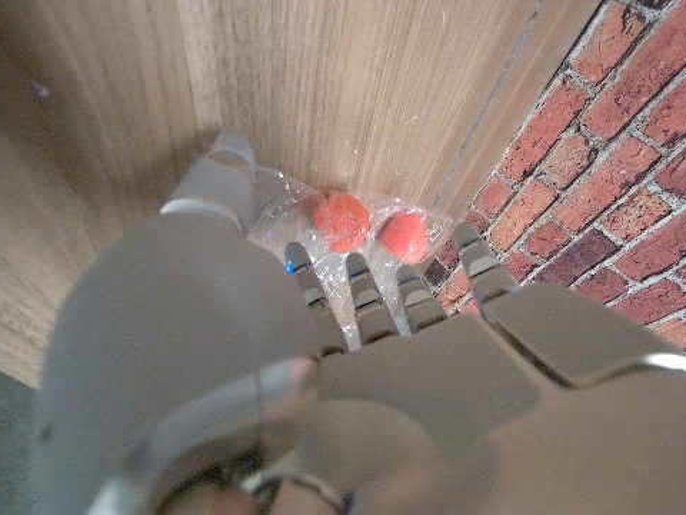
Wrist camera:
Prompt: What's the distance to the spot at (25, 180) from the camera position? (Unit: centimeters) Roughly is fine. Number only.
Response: 11

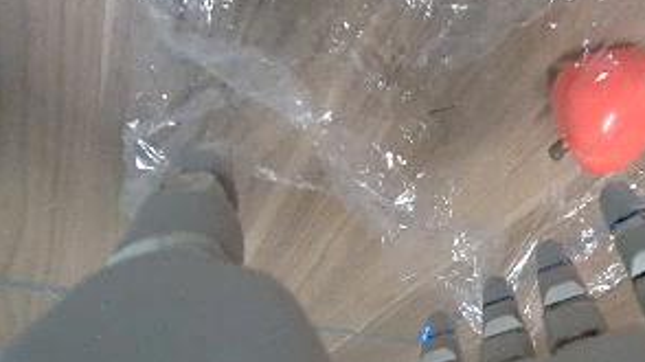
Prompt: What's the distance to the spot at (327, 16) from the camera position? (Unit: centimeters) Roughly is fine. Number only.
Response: 23

